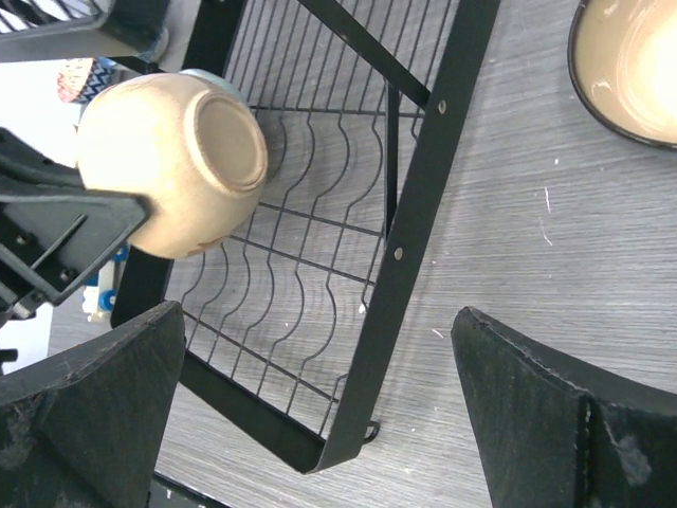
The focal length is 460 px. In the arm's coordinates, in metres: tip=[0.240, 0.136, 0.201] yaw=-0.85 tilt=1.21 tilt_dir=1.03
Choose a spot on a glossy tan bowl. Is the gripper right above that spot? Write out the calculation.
Glossy tan bowl: at (673, 58)
Going straight down, the gripper lands at: (503, 340)
Offset right in the picture ~ 0.110 m
Offset up in the picture ~ 0.145 m
Picture right, in the arm's axes = (cos(yaw), sin(yaw)) = (cos(-0.85), sin(-0.85)) = (0.660, -0.751)
Picture up, in the arm's axes = (-sin(yaw), cos(yaw)) = (0.751, 0.660)
Move = offset right * picture right + offset up * picture up = 0.110 * (0.660, -0.751) + 0.145 * (0.751, 0.660) = (0.181, 0.013) m
Goal = tip + move = (0.240, 0.136) + (0.181, 0.013) = (0.421, 0.149) m
Distance to move = sqrt(0.181**2 + 0.013**2) = 0.181 m
Lined up (within 0.02 m)? 0.181 >= 0.02, so no
